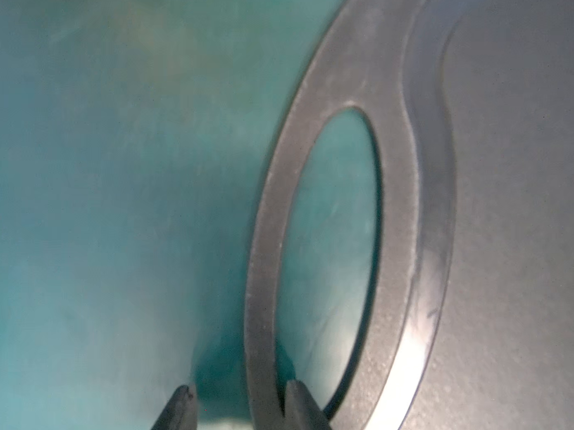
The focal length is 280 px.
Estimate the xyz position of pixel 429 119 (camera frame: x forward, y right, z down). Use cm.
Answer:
(9.0, 4.0, -2.6)

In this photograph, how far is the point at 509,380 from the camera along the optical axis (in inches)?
3.80

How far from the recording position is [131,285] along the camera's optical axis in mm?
89

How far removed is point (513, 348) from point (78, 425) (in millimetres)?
151

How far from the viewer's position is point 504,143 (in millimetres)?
91

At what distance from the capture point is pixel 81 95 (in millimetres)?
83

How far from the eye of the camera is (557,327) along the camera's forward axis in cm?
9.6

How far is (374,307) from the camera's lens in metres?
0.093

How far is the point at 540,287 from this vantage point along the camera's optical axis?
95mm

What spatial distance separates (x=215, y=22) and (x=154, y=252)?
0.071 metres

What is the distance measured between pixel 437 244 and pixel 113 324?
110mm

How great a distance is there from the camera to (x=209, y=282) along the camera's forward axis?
90mm

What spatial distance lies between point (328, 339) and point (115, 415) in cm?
8.2

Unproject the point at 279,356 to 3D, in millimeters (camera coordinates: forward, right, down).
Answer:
(93, -3, 45)

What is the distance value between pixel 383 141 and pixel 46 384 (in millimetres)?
143

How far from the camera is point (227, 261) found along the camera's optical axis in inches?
3.53

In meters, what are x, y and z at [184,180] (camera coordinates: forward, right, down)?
(0.087, -0.034, -0.010)

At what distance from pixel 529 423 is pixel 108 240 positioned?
146mm
